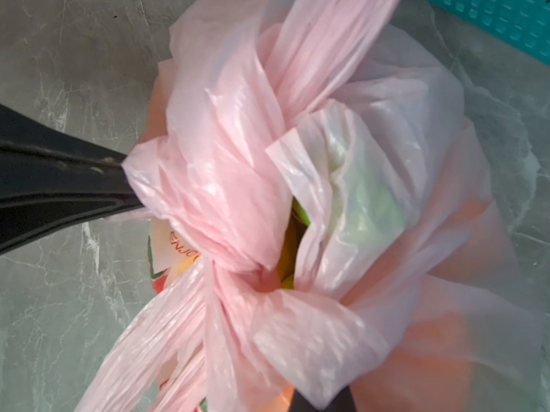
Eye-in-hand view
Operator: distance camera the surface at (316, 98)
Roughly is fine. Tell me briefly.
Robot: Looking through the camera, the surface at (316, 98) is about 4 in away.
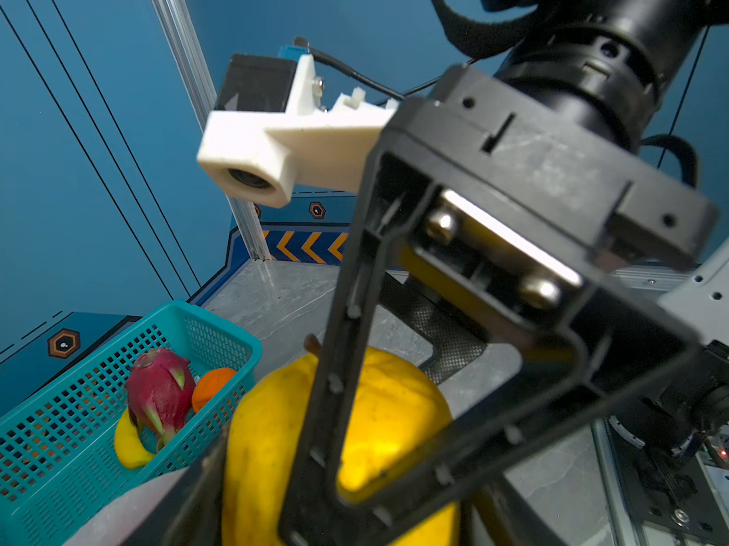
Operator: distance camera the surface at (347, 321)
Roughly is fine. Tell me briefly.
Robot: Looking through the camera, the surface at (347, 321) is about 3 in away.
